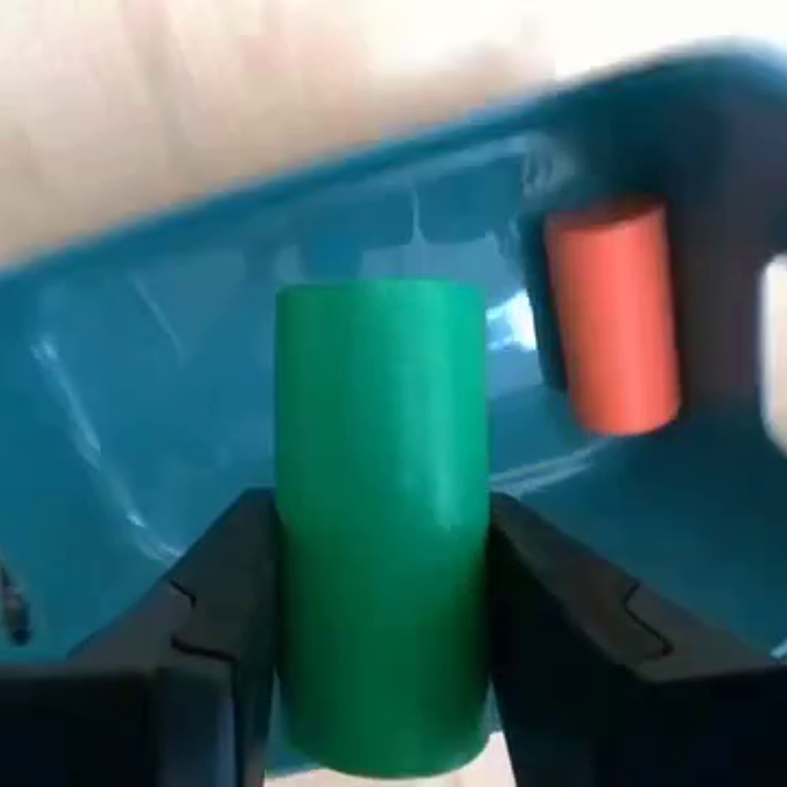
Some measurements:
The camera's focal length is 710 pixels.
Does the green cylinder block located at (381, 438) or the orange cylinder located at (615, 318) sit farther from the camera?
the orange cylinder

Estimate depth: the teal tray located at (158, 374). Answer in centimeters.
22.8 cm

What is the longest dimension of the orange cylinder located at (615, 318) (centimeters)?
6.9 cm

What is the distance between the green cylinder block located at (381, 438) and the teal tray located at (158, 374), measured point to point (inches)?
6.2 in

